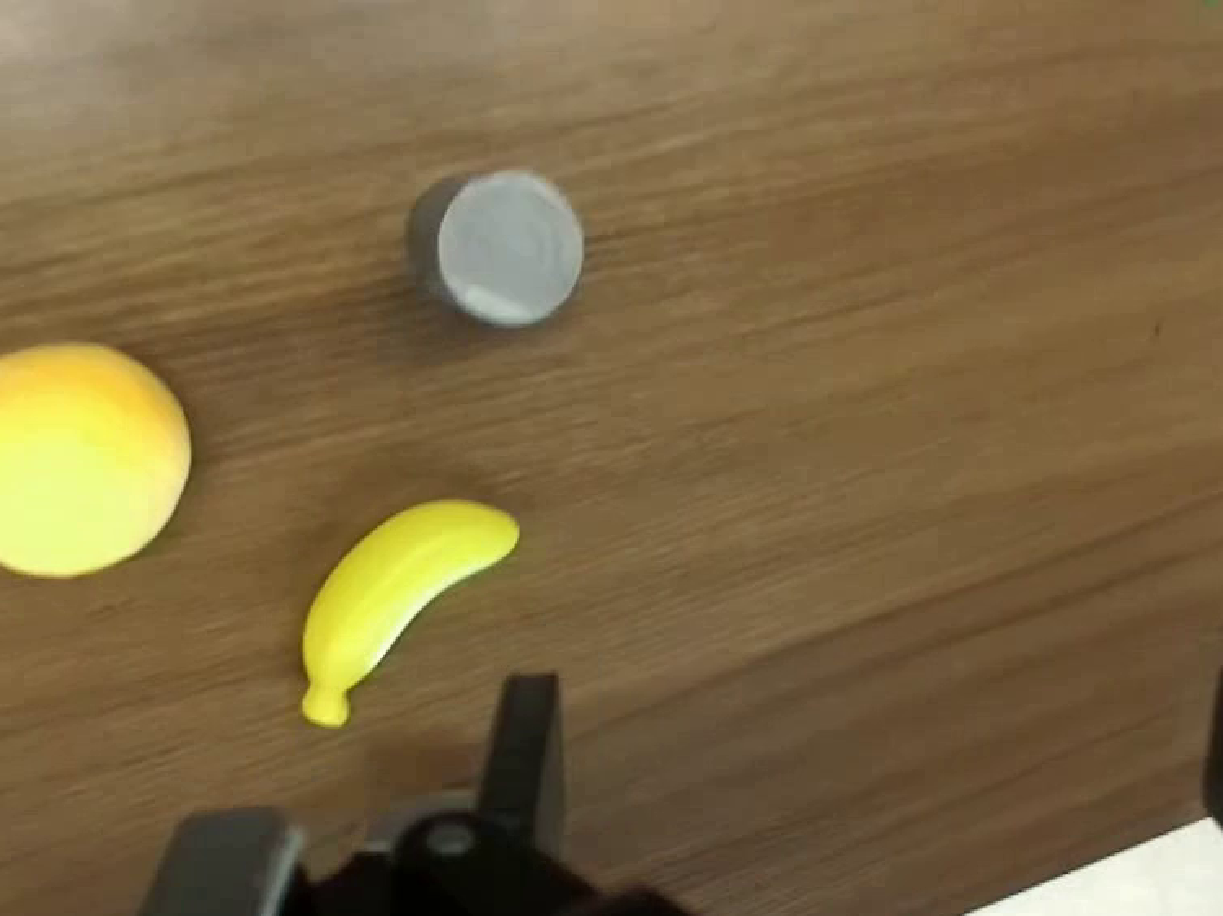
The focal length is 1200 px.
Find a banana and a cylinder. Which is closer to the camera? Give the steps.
Banana: pixel (377, 595), depth ≈ 39.4 cm
Cylinder: pixel (511, 250), depth ≈ 34.1 cm
Compare the depths: 34.1 < 39.4
Closer: cylinder
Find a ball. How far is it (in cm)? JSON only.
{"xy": [67, 458], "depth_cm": 32.9}
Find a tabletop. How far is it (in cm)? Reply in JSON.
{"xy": [873, 406], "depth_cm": 45.9}
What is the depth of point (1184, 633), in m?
0.542
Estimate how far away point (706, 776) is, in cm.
48.3
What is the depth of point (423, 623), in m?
0.427
